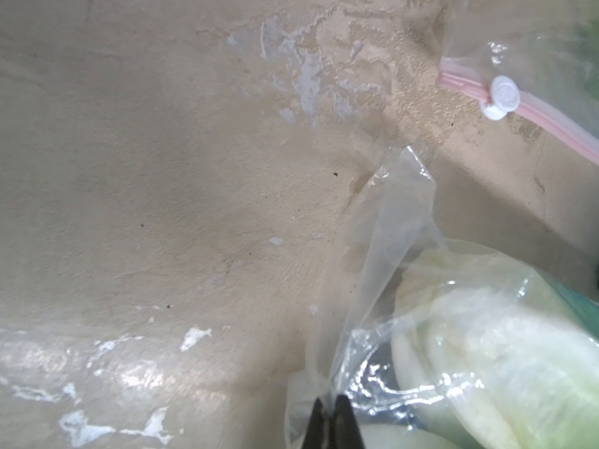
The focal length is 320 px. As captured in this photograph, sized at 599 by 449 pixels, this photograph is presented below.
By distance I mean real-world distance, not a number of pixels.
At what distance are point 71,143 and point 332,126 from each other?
3.84 inches

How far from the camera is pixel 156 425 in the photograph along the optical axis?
0.462 ft

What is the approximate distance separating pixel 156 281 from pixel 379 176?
0.109 metres

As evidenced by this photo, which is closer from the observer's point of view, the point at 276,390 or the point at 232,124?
the point at 232,124

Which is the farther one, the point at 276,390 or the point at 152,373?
the point at 276,390

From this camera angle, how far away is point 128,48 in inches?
4.68

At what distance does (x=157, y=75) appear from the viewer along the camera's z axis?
0.403 feet

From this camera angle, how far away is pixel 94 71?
11.7cm

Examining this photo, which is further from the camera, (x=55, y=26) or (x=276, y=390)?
(x=276, y=390)

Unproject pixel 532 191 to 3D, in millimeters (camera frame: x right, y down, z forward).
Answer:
(162, -21, 208)

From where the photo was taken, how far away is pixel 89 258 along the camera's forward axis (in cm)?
12.4

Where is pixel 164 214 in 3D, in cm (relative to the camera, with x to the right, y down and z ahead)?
(-5.1, -0.4, 13.0)

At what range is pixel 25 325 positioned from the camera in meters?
0.121

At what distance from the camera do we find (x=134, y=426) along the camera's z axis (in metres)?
0.138

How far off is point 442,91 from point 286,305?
0.133 meters

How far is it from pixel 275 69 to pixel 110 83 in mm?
59

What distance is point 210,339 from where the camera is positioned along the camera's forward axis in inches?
5.62

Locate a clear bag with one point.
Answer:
(387, 224)
